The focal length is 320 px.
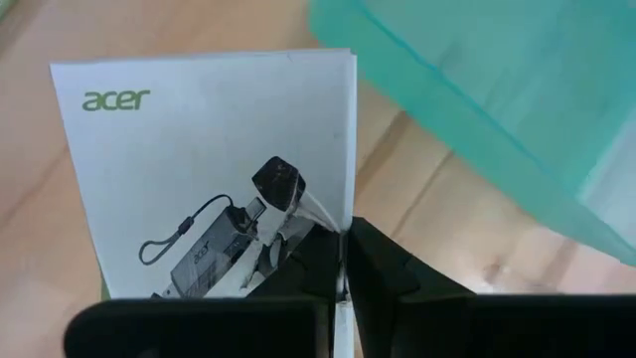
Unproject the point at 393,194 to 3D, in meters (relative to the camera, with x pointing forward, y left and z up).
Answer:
(0.206, -0.049, -0.011)

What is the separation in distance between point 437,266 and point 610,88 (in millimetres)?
184

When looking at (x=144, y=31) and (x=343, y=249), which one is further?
(x=144, y=31)

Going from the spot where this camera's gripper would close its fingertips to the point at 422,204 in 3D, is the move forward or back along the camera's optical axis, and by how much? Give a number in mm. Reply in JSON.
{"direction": "forward", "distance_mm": 102}

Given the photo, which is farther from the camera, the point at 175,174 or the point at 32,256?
the point at 32,256

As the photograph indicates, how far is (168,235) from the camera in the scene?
105 mm

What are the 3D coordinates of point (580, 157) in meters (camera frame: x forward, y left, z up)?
(0.236, -0.194, 0.014)

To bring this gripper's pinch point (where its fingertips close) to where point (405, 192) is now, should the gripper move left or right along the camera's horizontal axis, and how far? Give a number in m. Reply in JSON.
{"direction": "right", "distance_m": 0.047}

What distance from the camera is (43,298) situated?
0.168 m

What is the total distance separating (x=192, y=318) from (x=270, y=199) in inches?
2.59

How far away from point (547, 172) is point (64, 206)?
0.994ft

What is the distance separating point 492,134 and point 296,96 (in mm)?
177

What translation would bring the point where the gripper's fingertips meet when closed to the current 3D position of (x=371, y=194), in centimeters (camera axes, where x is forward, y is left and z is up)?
(9.3, -2.4, 0.7)

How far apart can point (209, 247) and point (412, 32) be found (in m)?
0.173

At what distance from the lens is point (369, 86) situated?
0.195m

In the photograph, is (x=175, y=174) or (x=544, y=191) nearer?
(x=175, y=174)

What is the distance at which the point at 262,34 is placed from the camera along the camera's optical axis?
180mm

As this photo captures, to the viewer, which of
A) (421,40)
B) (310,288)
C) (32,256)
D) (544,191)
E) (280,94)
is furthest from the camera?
(544,191)

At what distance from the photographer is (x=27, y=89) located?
0.159 meters

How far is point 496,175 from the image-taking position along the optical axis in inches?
8.70

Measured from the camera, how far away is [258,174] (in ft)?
0.323

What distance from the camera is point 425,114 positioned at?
206 millimetres

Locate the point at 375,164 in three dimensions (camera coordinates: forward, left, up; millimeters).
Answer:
(201, -36, 7)

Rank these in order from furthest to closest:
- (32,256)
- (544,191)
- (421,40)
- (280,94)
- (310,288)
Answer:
(544,191) > (421,40) > (32,256) > (280,94) > (310,288)

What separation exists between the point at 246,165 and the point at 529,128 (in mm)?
212

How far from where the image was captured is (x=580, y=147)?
9.24 inches

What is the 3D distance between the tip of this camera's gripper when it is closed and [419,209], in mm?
116
